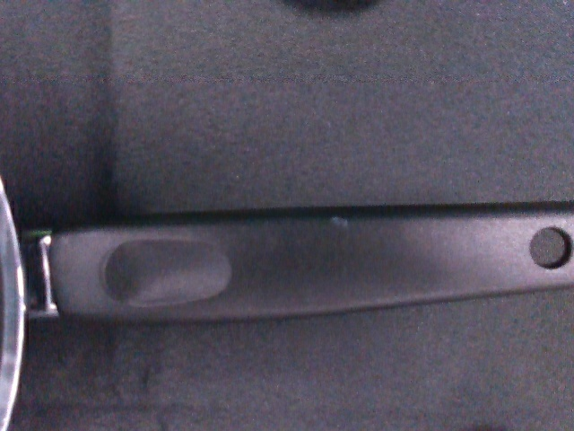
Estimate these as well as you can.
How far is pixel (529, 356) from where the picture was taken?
19.6 cm
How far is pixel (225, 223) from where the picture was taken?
14.8 cm
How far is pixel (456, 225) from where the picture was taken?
14.3 cm
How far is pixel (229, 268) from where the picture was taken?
14.8 cm
